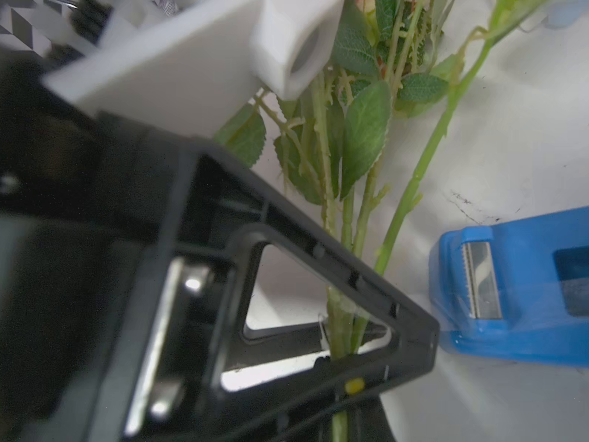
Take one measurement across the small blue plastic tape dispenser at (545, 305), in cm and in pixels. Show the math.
Actual size ≈ 5.2 cm
Edges: (545, 214), (545, 363)
Apparent size = 363 - 214 = 149 px
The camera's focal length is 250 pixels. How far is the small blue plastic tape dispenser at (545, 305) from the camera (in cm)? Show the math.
Depth = focal length × actual size / apparent size = 250 × 5.2 / 149 = 8.7 cm
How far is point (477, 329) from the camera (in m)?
0.091
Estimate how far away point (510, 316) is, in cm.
8.9
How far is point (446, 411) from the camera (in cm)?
10.7
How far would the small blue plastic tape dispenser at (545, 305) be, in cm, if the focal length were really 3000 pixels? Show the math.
Depth = focal length × actual size / apparent size = 3000 × 5.2 / 149 = 104.7 cm
